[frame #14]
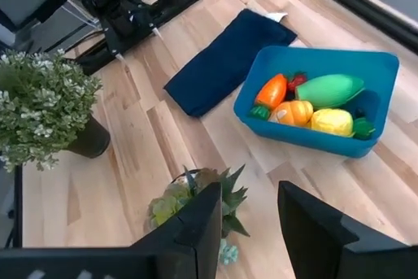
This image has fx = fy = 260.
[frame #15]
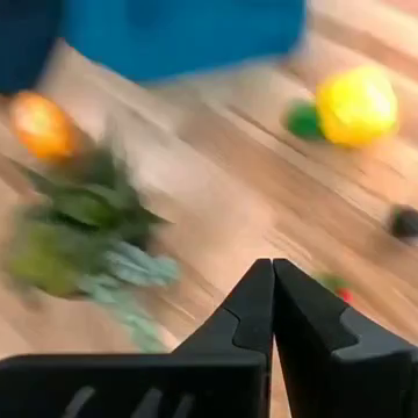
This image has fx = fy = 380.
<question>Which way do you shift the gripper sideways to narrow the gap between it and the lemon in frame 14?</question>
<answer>right</answer>
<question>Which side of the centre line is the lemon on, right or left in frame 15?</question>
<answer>right</answer>
